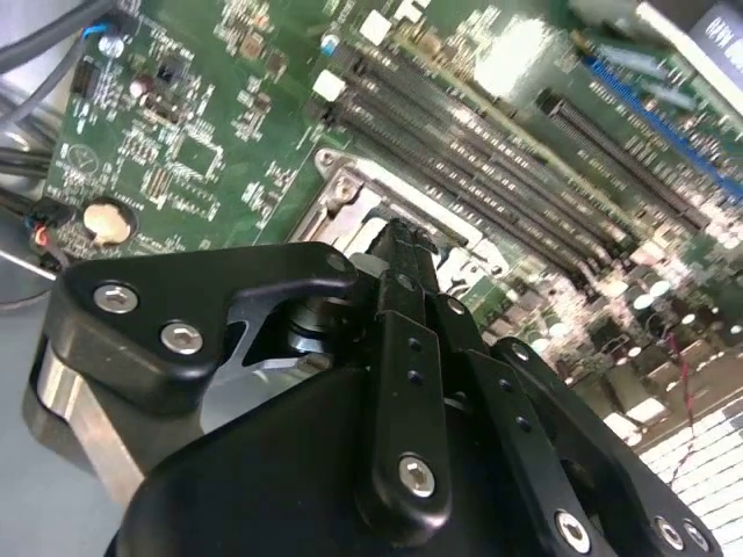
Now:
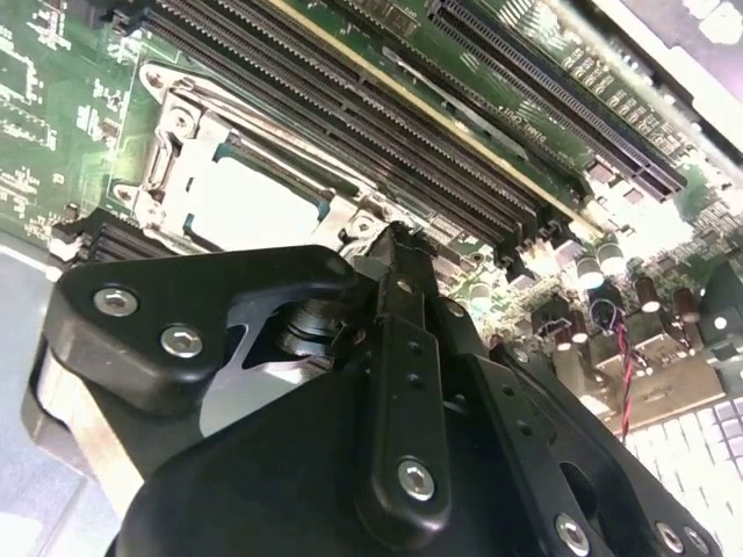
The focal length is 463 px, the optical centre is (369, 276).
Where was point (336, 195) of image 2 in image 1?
[454, 246]
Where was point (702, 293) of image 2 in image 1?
[716, 308]
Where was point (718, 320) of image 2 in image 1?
[733, 328]
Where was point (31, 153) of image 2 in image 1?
[189, 224]
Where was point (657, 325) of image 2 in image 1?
[692, 335]
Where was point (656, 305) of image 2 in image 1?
[692, 317]
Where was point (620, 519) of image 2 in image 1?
on the gripper
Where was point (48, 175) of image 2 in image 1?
[196, 242]
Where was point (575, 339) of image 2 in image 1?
[631, 353]
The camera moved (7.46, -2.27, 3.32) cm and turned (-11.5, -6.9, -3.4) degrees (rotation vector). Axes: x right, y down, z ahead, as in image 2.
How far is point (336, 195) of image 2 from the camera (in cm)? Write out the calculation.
Match in image 1: (454, 246)
Lens distortion: small
Corrected for the turn = (454, 246) rotated by (11.5, 6.9, 3.4) degrees = (522, 155)
Shift in x = 522 − 336 = 186 px
Pixels from centre = 522 − 369 = 153 px
Depth = (focal length × move right − pixels from centre × move ahead) ÷ shift = (463 × 7.46 − 153 × 3.32) ÷ 186 = (3453.98 − 507.96) ÷ 186 = 2946.02 ÷ 186 = 15.8 cm
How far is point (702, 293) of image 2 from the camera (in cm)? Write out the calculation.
Match in image 1: (716, 308)
Lens distortion: small
Corrected for the turn = (716, 308) rotated by (11.5, 6.9, 3.4) degrees = (813, 238)
Shift in x = 813 − 702 = 111 px
Pixels from centre = 813 − 369 = 444 px
Depth = (focal length × move right − pixels from centre × move ahead) ÷ shift = (463 × 7.46 − 444 × 3.32) ÷ 111 = (3453.98 − 1474.08) ÷ 111 = 1979.9 ÷ 111 = 17.8 cm
